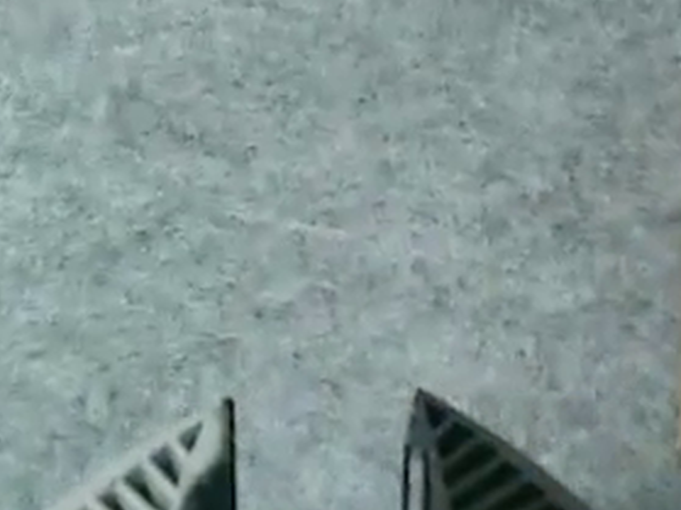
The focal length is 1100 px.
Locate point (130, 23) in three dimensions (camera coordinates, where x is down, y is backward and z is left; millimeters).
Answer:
(-69, -329, 62)

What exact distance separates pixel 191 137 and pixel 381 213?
58 mm

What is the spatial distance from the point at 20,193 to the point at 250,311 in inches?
2.82

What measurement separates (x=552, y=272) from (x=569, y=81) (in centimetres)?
6.6

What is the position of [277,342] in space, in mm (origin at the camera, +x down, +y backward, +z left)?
(22, -274, 16)

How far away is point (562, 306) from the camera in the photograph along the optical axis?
28.1 cm

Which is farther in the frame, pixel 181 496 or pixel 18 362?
pixel 18 362

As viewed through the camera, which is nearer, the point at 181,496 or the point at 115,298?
the point at 181,496

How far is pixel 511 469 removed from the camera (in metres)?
0.113

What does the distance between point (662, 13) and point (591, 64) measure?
0.033 meters

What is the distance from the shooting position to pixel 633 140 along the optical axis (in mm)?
310

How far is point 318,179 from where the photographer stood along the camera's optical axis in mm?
301

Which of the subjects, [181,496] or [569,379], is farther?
[569,379]

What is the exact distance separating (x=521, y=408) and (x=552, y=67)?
11.1 centimetres

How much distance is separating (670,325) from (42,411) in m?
0.157

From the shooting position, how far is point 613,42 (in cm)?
33.0

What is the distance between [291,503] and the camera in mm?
252

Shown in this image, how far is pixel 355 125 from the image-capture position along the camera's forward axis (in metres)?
0.311

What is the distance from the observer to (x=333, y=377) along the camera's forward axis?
0.269m

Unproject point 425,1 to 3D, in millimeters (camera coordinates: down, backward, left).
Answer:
(-78, -337, -26)

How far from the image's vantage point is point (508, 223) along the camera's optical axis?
0.294 metres
